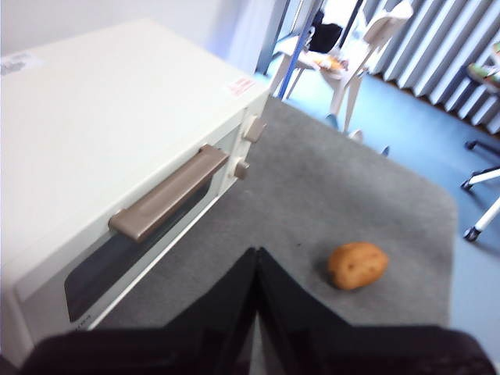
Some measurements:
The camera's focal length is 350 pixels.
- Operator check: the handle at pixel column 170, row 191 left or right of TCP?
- left
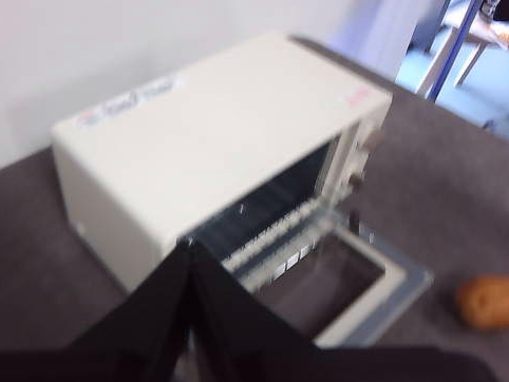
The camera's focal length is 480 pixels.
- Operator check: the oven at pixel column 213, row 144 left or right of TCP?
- right
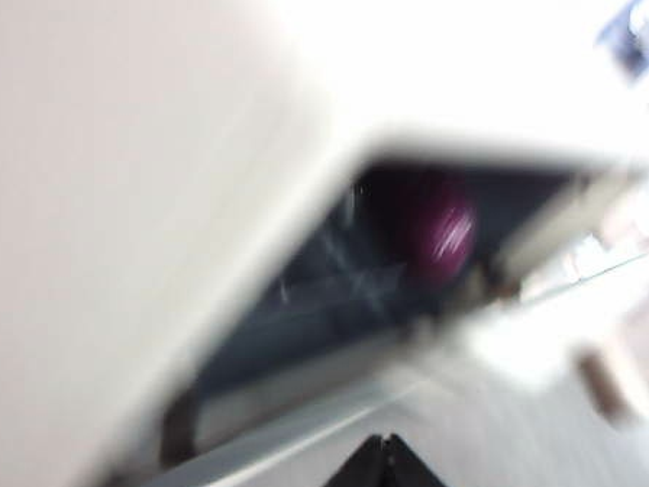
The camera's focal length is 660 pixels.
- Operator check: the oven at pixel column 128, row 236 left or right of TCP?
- left
